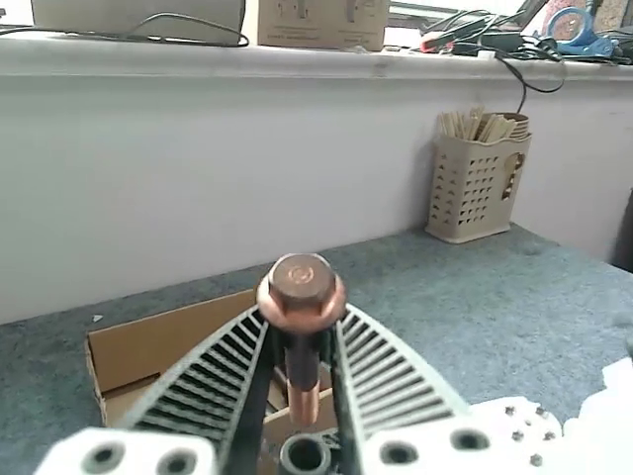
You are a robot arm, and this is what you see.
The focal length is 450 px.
Has the white ledge at 297,59 got more than 15 inches of space between it and the camera? (Y/N)
Answer: Y
Measure how far the plain white wall at 199,178 and the white ledge at 297,59 are from each other. (Unit: inches) Roughly is fine. Reply in plain English.
Answer: 7 inches
Of the surface at 322,181 and the plain white wall at 199,178, which one is farther from the camera? Reply in plain English.
Answer: The surface at 322,181 lies farther out.
Depth-wise, which is further back, the surface at 267,57 or the surface at 326,201? Reply in plain English.
Answer: My answer is the surface at 326,201.
Depth-wise, which is further back, the surface at 451,454 or the surface at 167,362? Reply in plain English.
Answer: The surface at 167,362, I'd say.
is the surface at 428,55 closer than 9 inches to the camera
(Y/N)
Answer: N
